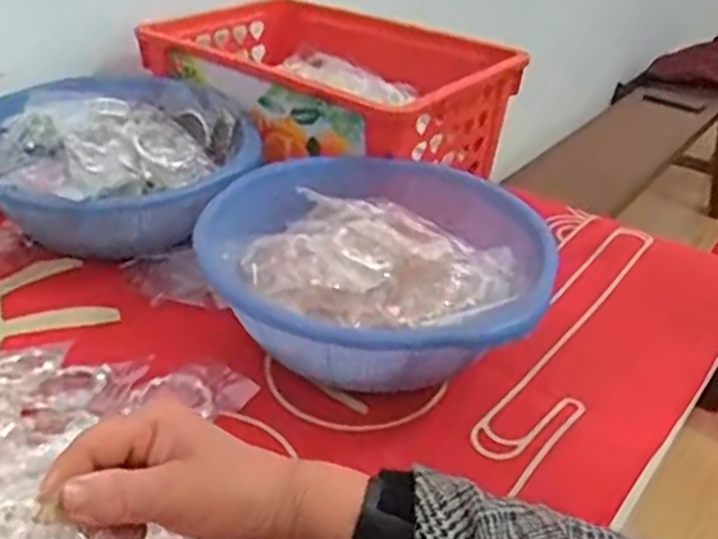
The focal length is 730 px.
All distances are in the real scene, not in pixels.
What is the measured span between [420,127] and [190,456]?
0.417m

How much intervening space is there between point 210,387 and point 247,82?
1.109ft

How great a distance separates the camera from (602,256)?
722mm

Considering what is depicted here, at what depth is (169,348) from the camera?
0.558 m

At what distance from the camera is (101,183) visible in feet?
1.943

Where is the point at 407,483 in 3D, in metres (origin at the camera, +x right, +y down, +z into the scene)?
(0.025, 0.109, 0.372)

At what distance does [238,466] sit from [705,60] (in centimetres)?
192.8

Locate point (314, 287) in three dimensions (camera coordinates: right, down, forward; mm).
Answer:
(-32, 13, 511)

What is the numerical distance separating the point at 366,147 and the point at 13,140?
1.018 feet

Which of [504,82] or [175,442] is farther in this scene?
[504,82]

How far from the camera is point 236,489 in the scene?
1.120 ft

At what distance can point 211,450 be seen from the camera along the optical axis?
1.136 feet

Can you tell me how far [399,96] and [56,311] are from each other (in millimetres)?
426

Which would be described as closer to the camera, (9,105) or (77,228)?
(77,228)

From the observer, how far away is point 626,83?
2.081 metres

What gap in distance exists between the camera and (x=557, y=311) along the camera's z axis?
708 millimetres

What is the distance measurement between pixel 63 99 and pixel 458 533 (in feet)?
1.818

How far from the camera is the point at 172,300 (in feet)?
1.989

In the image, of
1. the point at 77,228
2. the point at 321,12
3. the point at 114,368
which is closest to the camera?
the point at 114,368

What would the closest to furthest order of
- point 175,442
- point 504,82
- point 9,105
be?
point 175,442 < point 9,105 < point 504,82

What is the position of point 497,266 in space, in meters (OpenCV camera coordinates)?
(0.101, -0.002, 0.539)

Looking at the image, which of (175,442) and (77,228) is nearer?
(175,442)

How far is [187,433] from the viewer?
0.344 m
